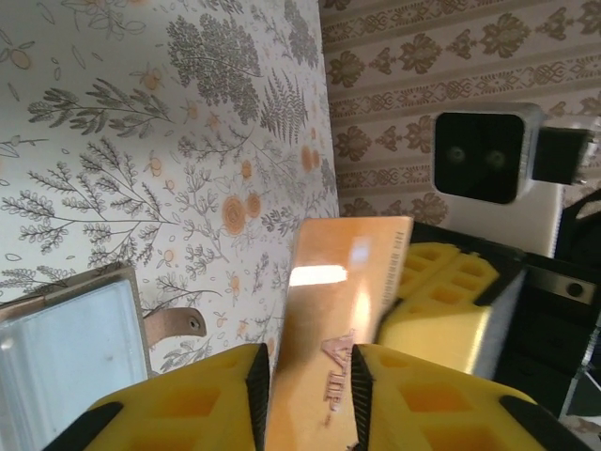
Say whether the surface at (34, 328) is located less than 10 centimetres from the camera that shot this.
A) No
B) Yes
A)
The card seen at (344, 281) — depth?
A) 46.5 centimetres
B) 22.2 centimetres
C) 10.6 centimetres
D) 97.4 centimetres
C)
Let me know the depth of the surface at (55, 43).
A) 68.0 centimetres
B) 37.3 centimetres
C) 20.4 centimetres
C)
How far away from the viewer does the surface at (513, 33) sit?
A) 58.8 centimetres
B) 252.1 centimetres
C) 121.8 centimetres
A)
